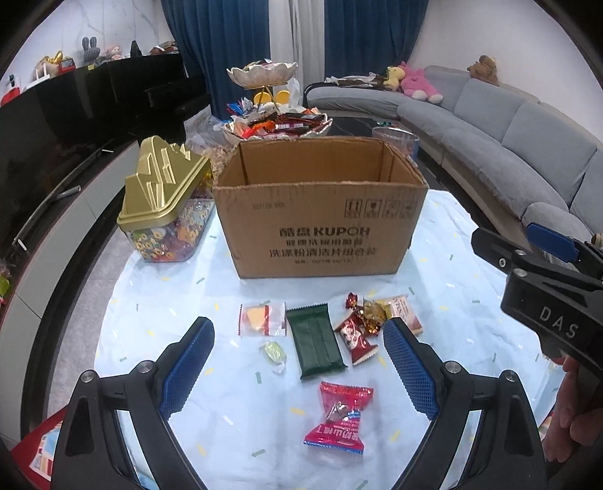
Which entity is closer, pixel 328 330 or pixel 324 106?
pixel 328 330

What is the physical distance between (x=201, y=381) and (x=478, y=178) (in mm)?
1226

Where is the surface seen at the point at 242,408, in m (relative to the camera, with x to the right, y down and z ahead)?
(-0.060, 0.164, 0.207)

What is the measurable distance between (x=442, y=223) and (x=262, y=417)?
0.447 meters

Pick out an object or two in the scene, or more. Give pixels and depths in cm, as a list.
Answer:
- small pale green candy (273,352): 24.4 cm
- red-and-white wrapper (354,337): 24.3 cm
- gold-wrapped sweet (372,313): 25.3 cm
- dark green bar (315,341): 25.2 cm
- red packet (339,417): 17.8 cm
- pale blue cloth (452,271): 31.6 cm

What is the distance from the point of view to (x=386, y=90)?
1713mm

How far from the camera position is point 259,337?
10.44 inches

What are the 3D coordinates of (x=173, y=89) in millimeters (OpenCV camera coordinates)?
(-1030, -1363, 1326)

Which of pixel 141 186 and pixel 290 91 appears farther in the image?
pixel 290 91

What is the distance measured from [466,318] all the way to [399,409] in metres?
0.163

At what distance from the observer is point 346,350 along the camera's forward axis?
25.1cm

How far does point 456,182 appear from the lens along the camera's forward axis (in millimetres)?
1138

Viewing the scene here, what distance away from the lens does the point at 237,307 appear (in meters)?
0.296

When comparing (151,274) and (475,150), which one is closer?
(151,274)

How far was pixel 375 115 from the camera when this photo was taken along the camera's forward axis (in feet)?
5.213

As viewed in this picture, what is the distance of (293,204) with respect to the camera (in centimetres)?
23.0

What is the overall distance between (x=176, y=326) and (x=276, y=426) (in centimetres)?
18.3

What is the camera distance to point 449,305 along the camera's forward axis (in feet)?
0.909
